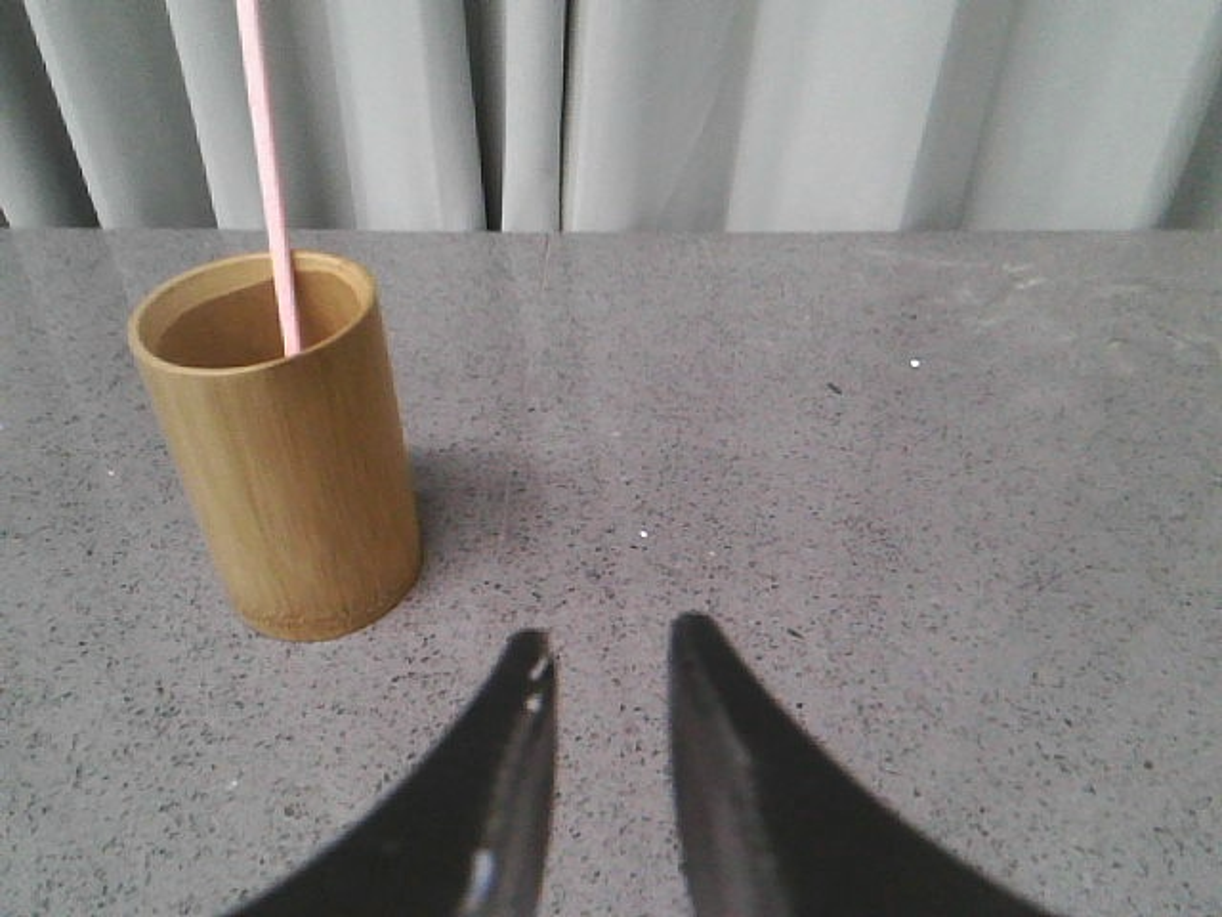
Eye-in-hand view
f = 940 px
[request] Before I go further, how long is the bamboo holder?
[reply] 146 mm.
